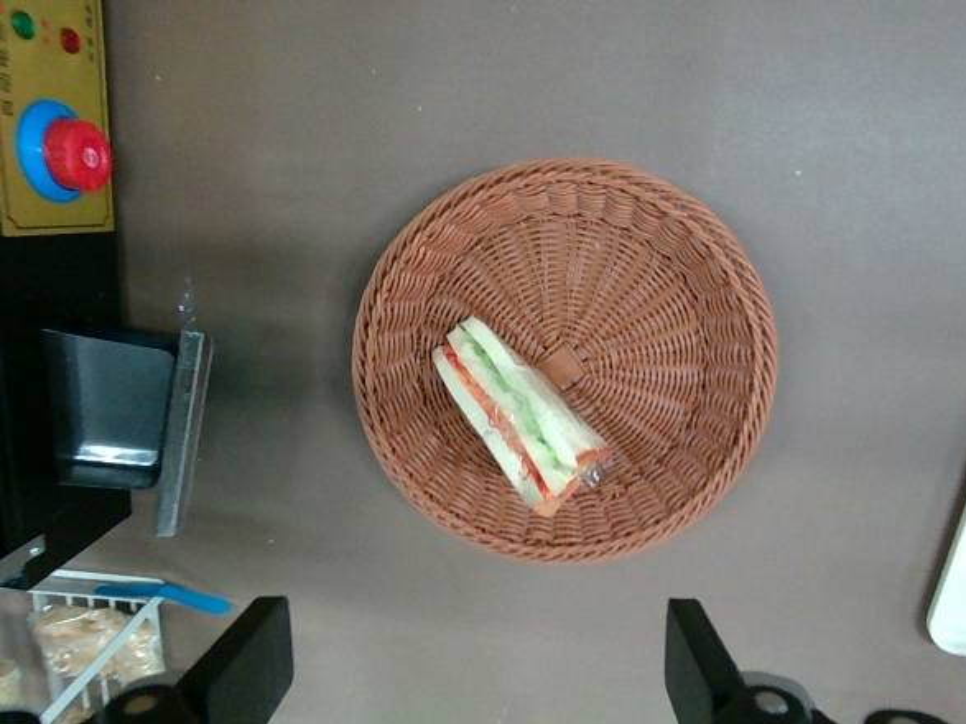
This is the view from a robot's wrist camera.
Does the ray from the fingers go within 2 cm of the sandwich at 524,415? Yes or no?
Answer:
Yes.
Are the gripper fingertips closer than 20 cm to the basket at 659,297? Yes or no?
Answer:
No.
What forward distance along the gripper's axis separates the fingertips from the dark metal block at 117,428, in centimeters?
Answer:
The dark metal block at 117,428 is 29.0 cm ahead.
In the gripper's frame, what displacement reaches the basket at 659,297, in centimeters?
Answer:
You'd move 10.7 cm to the right, 7.8 cm up and 31.8 cm forward.
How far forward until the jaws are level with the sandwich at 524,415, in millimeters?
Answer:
257 mm.
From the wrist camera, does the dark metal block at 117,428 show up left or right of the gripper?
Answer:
I'm going with left.
